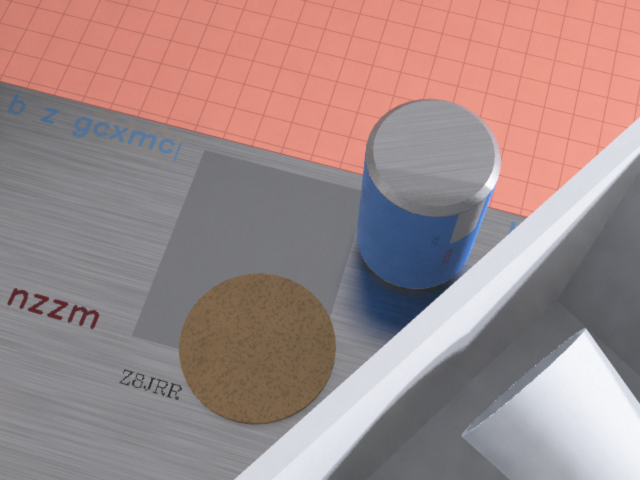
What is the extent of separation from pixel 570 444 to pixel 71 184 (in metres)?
0.38

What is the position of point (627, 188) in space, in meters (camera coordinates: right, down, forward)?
(0.148, -0.025, 0.462)

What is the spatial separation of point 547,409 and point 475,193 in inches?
6.07

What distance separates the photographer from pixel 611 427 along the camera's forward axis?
0.39 metres

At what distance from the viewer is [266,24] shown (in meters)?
1.82

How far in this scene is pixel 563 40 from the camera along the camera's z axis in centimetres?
181.7

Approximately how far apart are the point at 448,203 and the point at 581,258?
0.09 metres

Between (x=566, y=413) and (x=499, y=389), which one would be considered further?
(x=499, y=389)

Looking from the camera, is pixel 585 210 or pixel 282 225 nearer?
pixel 585 210

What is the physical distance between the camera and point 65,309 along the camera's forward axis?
0.60 meters

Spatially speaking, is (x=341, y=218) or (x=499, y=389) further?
(x=341, y=218)

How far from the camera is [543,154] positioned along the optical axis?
67.36 inches

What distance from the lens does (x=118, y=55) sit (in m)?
1.79

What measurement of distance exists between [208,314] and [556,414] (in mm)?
264

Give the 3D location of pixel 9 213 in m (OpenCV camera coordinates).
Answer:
(-0.202, -0.017, 0.623)

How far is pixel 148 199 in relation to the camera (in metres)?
0.63

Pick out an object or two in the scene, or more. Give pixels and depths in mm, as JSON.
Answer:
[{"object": "coaster", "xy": [257, 348], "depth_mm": 582}]

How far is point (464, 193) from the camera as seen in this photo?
50.9 cm
